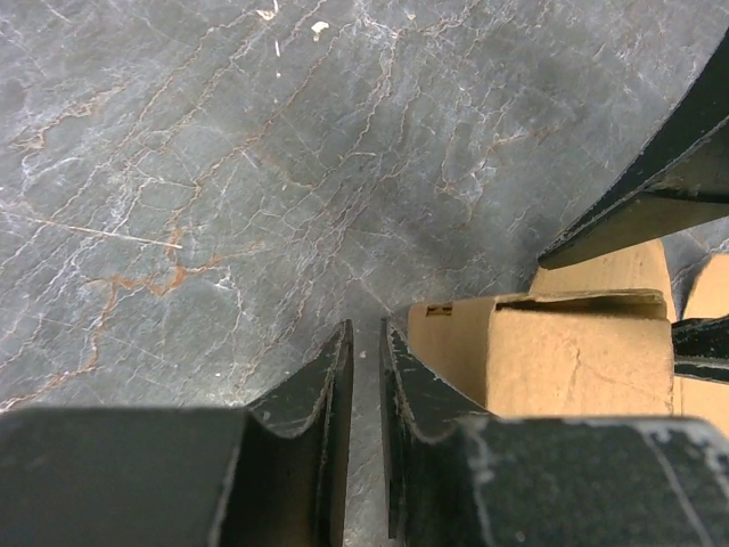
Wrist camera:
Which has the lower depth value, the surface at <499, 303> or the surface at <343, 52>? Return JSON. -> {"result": "surface at <499, 303>"}
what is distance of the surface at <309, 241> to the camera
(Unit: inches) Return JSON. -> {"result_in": 7.9}
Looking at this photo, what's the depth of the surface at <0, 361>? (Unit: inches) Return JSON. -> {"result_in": 7.0}
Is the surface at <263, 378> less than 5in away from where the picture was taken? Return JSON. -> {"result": false}
